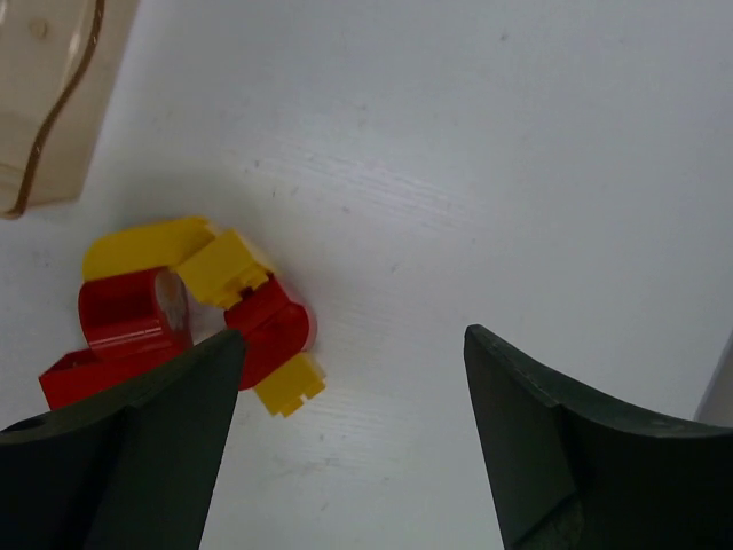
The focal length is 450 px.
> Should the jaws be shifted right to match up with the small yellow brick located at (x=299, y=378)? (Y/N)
N
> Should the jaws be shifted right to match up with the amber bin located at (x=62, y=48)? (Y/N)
N
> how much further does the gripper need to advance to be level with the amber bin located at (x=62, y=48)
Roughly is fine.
0.15 meters more.
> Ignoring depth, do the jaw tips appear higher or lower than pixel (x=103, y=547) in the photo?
The jaw tips are higher in the photo.
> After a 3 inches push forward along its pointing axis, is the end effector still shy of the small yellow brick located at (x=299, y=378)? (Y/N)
N
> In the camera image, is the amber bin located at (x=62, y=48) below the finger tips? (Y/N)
N.
